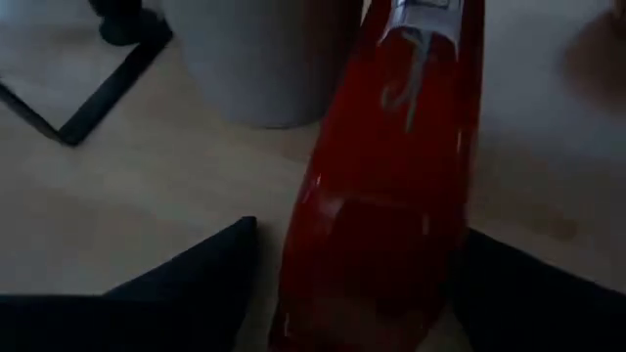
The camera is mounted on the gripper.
- pixel (274, 215) z distance from camera: 4 in
- Euclidean distance pixel (424, 26) to pixel (342, 112): 1 in
- farther from lens, pixel (309, 65) or pixel (411, 255): pixel (309, 65)
- pixel (588, 23) or pixel (402, 179) farther away: pixel (588, 23)
- pixel (274, 215) ↔ pixel (309, 65) distance: 2 in
- pixel (402, 179) / pixel (588, 23) distance: 6 in
